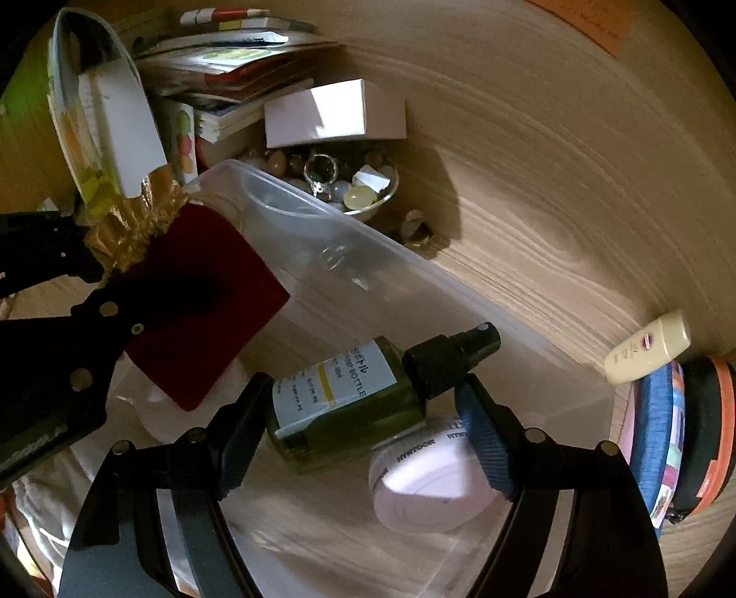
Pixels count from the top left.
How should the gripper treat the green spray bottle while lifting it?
Grip it gently around the body and avoid pressing on the black spray top.
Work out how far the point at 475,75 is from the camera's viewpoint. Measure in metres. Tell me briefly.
Roughly 0.129 m from the viewpoint.
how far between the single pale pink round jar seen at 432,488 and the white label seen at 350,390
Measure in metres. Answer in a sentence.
That's roughly 0.052 m.
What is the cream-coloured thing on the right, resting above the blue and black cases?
A small cream-coloured bottle
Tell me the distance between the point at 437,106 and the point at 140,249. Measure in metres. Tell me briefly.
~0.195 m
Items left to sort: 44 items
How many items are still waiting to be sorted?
44 items
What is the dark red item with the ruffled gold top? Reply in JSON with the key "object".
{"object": "pouch"}
